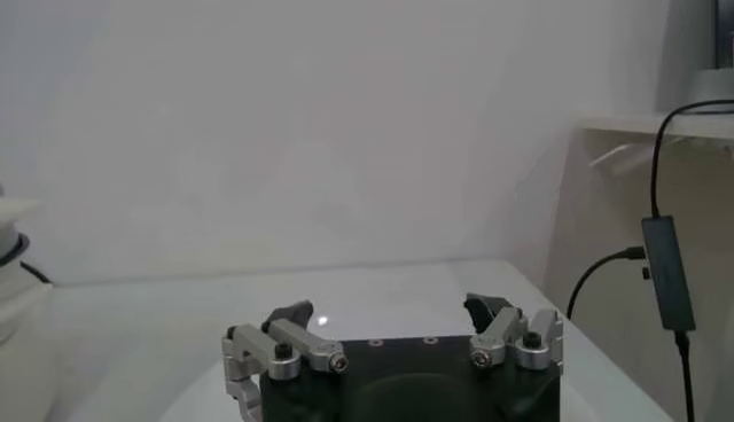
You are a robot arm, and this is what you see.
distance from camera to the point at <538, 223>?
1: 44 inches
2: 23 inches
3: 13 inches
4: 81 inches
2
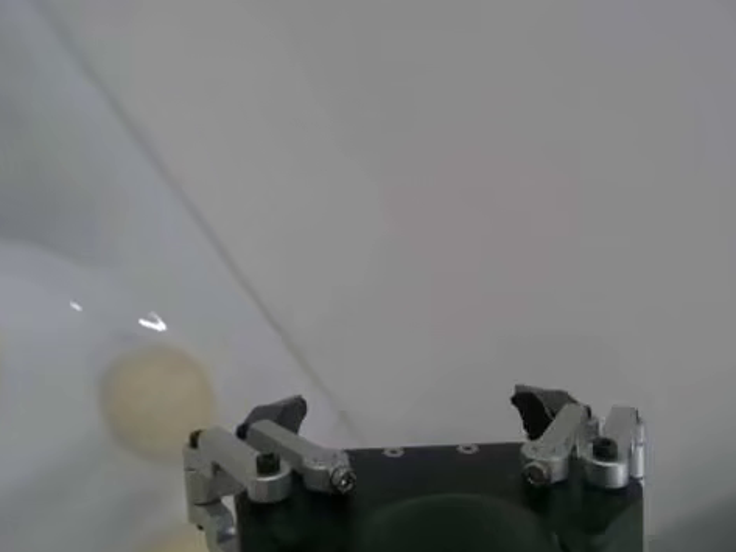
distance from camera to the point at <542, 142>?
1: 30 inches
2: 20 inches
2
